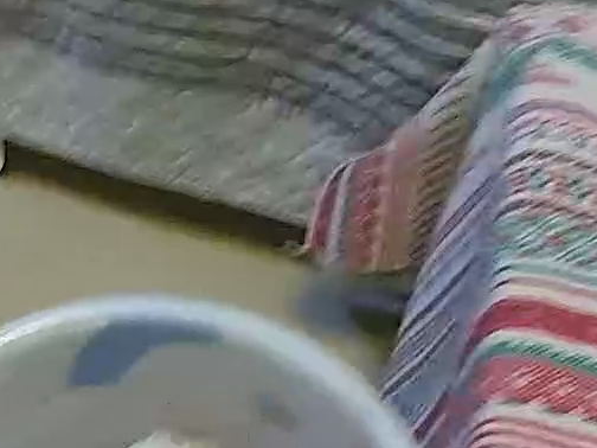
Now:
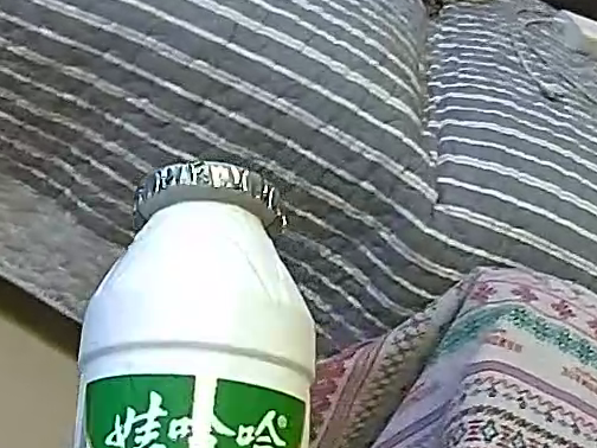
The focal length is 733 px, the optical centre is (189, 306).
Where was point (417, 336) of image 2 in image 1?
[460, 98]
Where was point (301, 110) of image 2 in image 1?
out of view
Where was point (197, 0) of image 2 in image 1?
out of view
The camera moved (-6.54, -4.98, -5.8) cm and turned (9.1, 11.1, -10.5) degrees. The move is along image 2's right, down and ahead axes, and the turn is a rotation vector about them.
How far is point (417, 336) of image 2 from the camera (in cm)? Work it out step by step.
In image 1: (460, 98)
Lens distortion: too large to triangulate
Estimated depth ≈ 47.8 cm
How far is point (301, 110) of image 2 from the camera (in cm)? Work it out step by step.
In image 1: out of view, so can't triangulate
Estimated depth ≈ 46.5 cm
